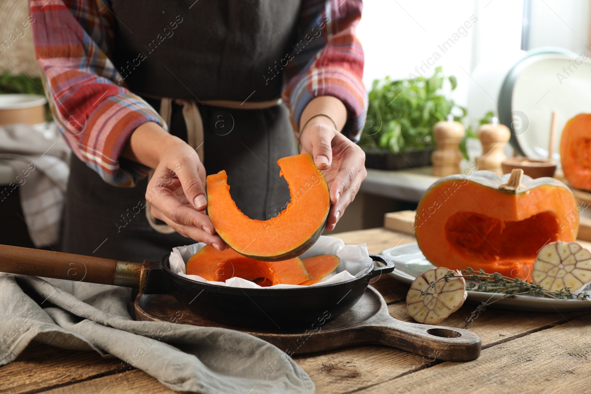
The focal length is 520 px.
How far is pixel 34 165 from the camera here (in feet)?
7.21

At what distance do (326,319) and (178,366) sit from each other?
9.0 inches

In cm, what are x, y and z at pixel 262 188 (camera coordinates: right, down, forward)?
(-8, -2, 130)

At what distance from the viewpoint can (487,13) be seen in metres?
2.50

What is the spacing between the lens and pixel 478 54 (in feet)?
8.60

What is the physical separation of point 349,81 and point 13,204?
5.60 ft

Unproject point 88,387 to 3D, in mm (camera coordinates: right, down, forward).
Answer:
(-243, 223, 604)

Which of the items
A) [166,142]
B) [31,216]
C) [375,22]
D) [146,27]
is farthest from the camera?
[375,22]

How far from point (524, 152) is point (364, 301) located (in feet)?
4.80

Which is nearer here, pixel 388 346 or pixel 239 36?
pixel 388 346

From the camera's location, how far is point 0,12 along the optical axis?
2990 mm

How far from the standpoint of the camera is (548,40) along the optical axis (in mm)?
2279

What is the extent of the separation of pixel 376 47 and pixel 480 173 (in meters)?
1.91

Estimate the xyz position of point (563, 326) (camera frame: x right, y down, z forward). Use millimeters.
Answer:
(409, 198, 786)

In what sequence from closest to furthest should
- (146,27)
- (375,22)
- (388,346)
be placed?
(388,346), (146,27), (375,22)

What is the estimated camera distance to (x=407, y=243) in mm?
1172

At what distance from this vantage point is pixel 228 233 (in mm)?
748

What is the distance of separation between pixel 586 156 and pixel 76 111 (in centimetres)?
153

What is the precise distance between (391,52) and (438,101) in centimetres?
53

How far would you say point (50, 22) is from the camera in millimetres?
1035

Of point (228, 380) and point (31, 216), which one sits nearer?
point (228, 380)

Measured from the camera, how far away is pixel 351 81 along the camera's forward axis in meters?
1.15

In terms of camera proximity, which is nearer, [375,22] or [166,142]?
[166,142]
